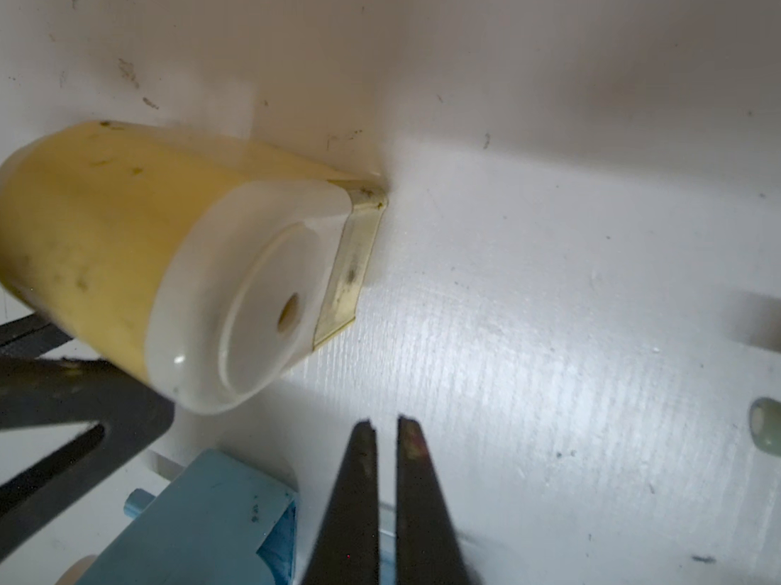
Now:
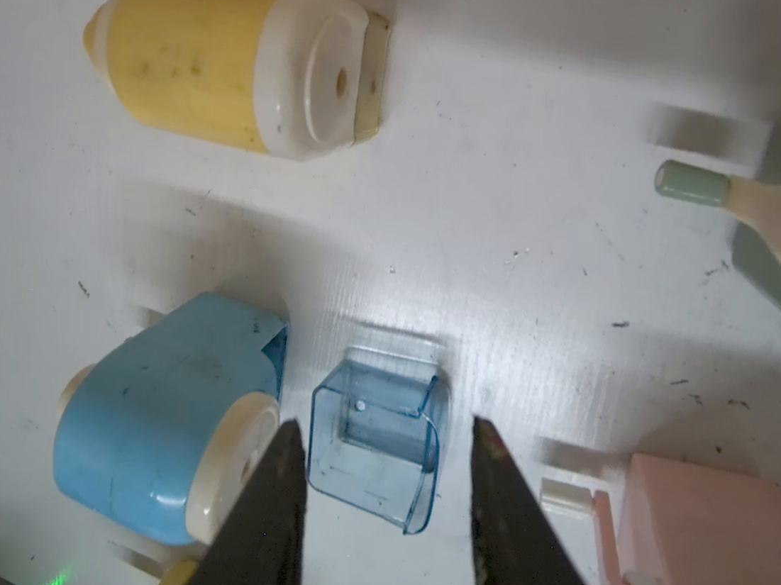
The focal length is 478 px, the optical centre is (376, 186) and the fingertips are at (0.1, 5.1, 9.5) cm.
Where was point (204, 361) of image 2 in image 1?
[187, 584]
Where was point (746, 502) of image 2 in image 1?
out of view
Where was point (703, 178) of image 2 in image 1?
out of view
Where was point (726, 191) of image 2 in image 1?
out of view
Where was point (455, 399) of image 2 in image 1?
out of view
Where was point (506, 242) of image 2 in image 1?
[545, 442]
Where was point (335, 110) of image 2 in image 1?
[274, 346]
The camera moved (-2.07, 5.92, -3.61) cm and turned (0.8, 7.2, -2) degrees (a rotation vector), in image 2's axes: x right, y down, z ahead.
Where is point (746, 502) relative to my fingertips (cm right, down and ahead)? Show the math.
Same point in image 1: out of view, so can't triangulate
Depth by eye ≈ 17.2 cm
Right of the camera ≈ 13.3 cm
Down from the camera ≈ 10.7 cm
From the fingertips = (right, down, depth) − fingertips = (13.3, 10.7, 17.2) − (0.1, 5.1, 9.5) = (13.2, 5.6, 7.7) cm
Between the fingers? no
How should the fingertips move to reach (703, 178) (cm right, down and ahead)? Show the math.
Same point in image 1: out of view, so can't triangulate
Depth by eye ≈ 15.1 cm
Right of the camera = (x − centre x) × depth ÷ focal length = (703 − 376) × 15.1 ÷ 478 = 10.3 cm
Down from the camera = (y − centre y) × depth ÷ focal length = (178 − 186) × 15.1 ÷ 478 = -0.3 cm
From the fingertips = (right, down, depth) − fingertips = (10.3, -0.3, 15.1) − (0.1, 5.1, 9.5) = (10.2, -5.4, 5.6) cm
Between the fingers? no
